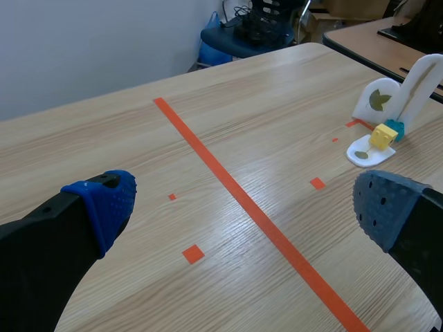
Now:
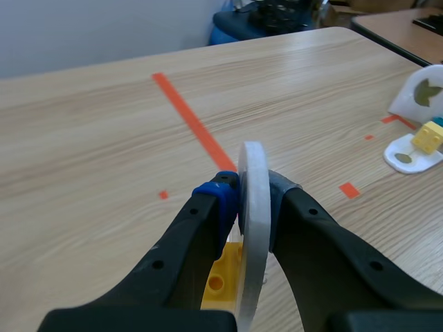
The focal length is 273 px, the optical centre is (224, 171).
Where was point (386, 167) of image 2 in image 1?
[348, 163]
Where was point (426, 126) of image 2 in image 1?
[377, 128]
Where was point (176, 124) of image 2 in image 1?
[177, 140]
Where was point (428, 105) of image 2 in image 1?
[382, 110]
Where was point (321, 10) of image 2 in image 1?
[302, 18]
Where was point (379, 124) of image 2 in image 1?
[344, 128]
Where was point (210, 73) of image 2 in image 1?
[201, 95]
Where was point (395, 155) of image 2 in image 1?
[355, 153]
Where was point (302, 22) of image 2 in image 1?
[284, 32]
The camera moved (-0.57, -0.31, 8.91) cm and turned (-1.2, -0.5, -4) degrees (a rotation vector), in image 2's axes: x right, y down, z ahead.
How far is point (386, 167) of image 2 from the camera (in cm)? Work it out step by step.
In image 1: (348, 163)
Lens distortion: small
Corrected for the turn = (348, 163) rotated by (1.2, 0.5, 4) degrees = (351, 166)
Parallax in x = 351 - 386 = -35 px
Pixels from centre = 351 - 224 = 127 px
Depth = (focal length * move right - pixels from centre * move ahead) / parallax = (273 * (-0.57) - 127 * 8.91) / (-35) = (-155.61 - 1131.57) / (-35) = -1287.18 / (-35) = 36.8 cm
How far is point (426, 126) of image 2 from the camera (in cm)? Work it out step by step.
In image 1: (377, 128)
Lens distortion: small
Corrected for the turn = (377, 128) rotated by (1.2, 0.5, 4) degrees = (383, 133)
Parallax in x = 383 - 426 = -43 px
Pixels from centre = 383 - 224 = 159 px
Depth = (focal length * move right - pixels from centre * move ahead) / parallax = (273 * (-0.57) - 159 * 8.91) / (-43) = (-155.61 - 1416.69) / (-43) = -1572.3 / (-43) = 36.6 cm
